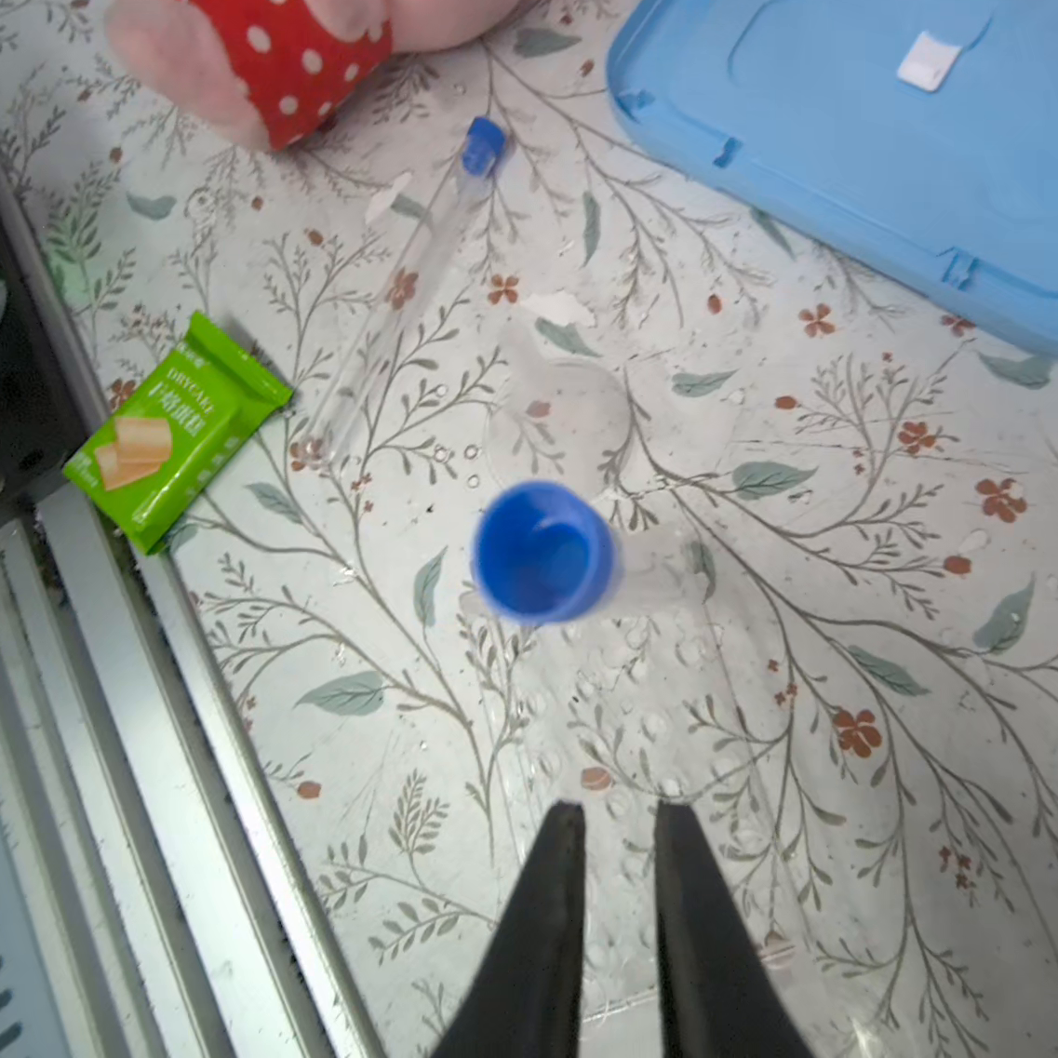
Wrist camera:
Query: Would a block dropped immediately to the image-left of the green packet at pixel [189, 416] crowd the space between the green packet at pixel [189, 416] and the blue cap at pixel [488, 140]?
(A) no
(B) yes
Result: A
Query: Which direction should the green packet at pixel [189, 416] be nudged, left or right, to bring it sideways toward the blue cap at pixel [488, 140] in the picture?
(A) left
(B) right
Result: B
